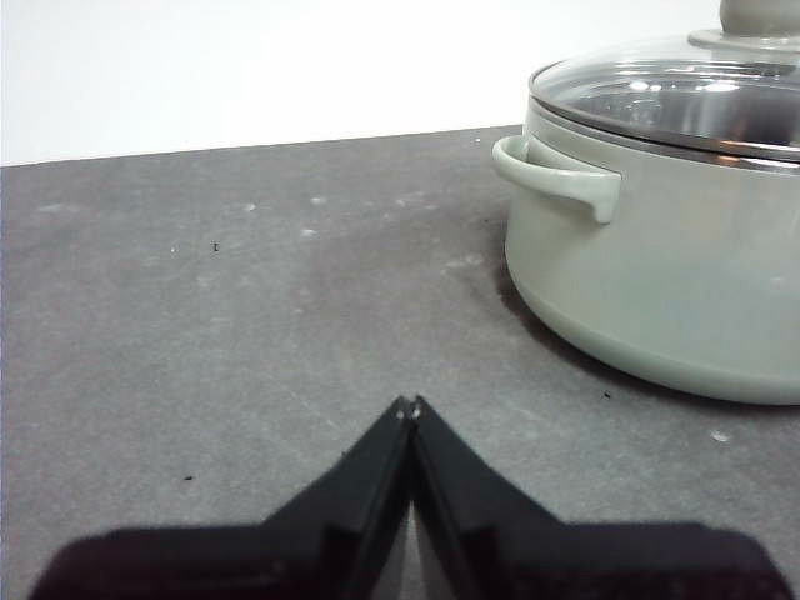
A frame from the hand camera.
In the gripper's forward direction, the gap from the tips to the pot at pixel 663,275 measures 134 mm.
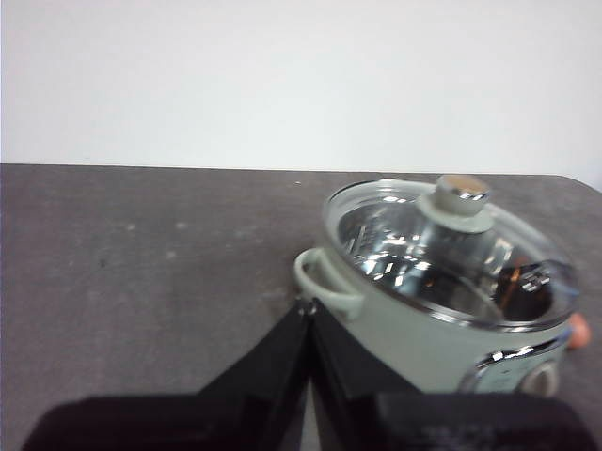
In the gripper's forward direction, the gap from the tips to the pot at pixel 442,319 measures 148 mm.
